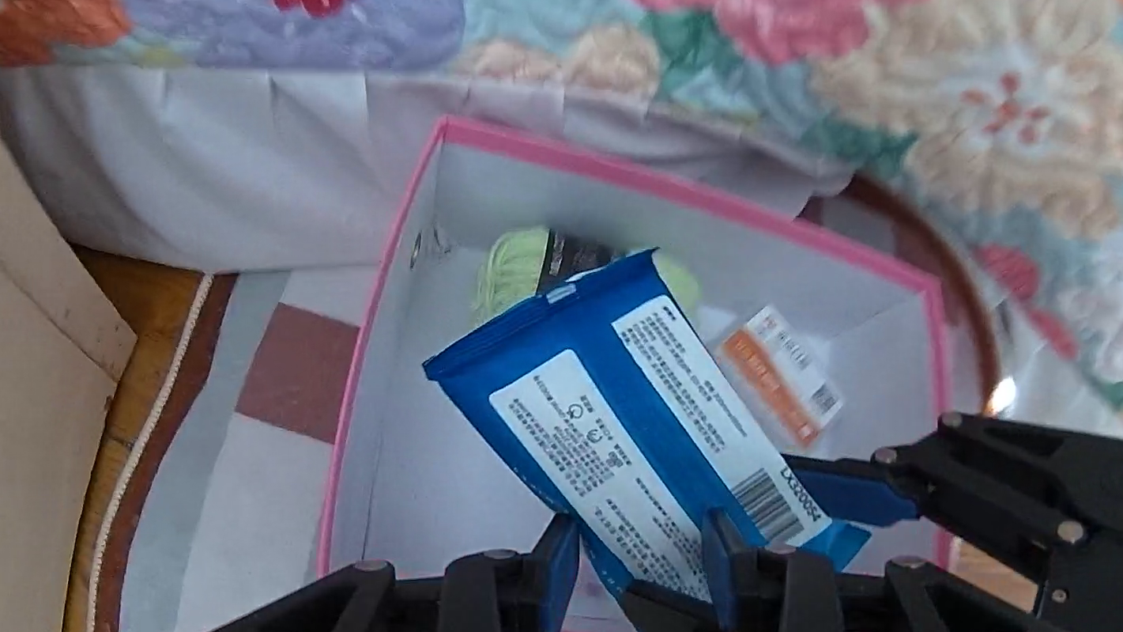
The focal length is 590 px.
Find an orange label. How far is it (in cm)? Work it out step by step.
Position in the image: (748, 356)
Edges: (732, 334), (814, 439)
Span in pixels = √((814 - 732)² + (439 - 334)²) = 133 px
Physical span ≈ 8.0 cm
Distance from the camera = focal length · physical span / span in pixels = 590 · 8.0 / 133 = 35.5 cm
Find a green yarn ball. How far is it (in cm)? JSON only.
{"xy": [511, 270], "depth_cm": 27.3}
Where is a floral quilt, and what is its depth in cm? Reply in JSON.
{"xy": [1051, 73], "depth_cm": 16.7}
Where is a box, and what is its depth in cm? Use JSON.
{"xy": [419, 495], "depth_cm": 28.6}
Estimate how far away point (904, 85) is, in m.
0.217
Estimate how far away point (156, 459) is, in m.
0.239
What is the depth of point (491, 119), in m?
0.273
